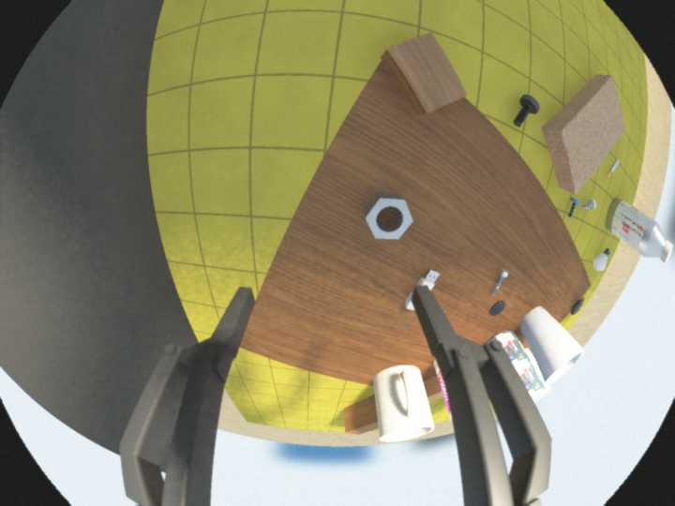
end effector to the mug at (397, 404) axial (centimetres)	3.4
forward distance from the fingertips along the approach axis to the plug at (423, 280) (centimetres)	8.5
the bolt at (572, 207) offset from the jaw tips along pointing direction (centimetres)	8.3
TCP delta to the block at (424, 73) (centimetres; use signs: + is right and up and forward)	(+5.9, +11.4, +7.1)
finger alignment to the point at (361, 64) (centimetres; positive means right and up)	(+2.1, +12.2)
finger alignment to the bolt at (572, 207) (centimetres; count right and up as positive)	(+28.1, +3.3)
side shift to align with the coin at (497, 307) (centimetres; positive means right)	+21.2
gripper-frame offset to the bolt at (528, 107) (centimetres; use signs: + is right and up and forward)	(+16.4, +11.6, +7.9)
